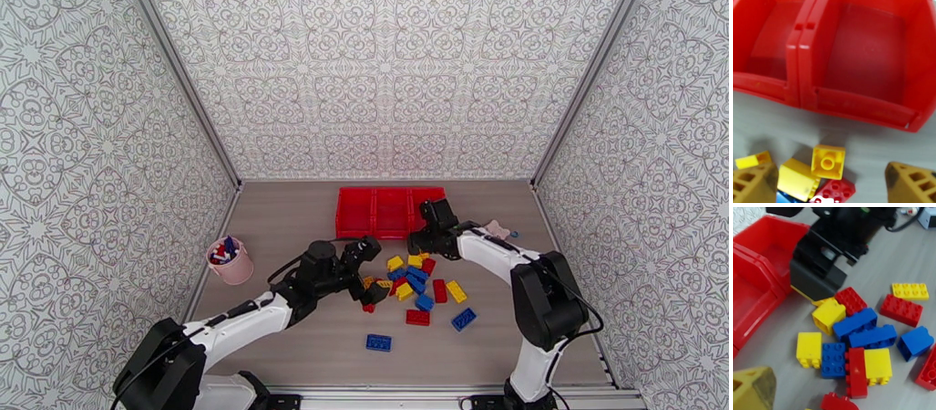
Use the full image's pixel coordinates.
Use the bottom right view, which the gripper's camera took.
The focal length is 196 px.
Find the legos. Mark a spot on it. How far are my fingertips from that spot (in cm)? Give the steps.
Where the fingertips would meet: pixel (860, 381), depth ≈ 9.0 cm
Legos: pixel (861, 325), depth ≈ 26.4 cm
Ahead = object depth − fingertip depth = 26.4 − 9.0 = 17.4 cm
Right of the fingertips ≈ 0.5 cm
Down from the fingertips ≈ 0.4 cm
Straight-line distance = √(ahead² + right² + down²) = √(17.4² + 0.5² + 0.4²) = 17.4 cm
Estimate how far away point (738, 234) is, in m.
0.338
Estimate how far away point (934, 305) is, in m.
0.324
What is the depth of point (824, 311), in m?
0.281
